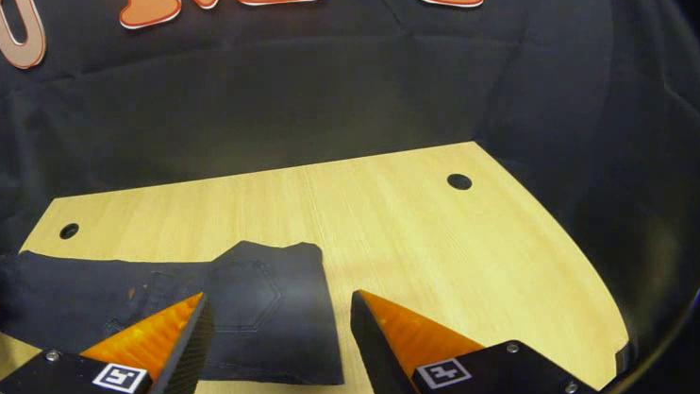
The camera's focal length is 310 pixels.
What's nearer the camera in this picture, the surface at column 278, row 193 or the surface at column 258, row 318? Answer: surface at column 258, row 318
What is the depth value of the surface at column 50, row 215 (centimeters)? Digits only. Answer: 46.2
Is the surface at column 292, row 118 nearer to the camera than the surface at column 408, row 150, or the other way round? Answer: surface at column 292, row 118
